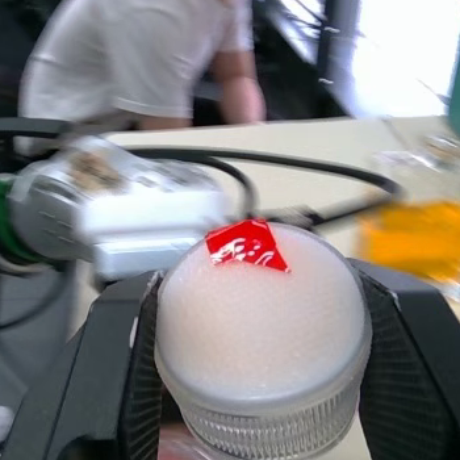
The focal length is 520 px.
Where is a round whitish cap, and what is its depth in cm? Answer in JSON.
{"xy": [262, 346], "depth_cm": 7.8}
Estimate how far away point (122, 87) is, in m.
0.884
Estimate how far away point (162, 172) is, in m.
0.241
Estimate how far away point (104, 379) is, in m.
0.065
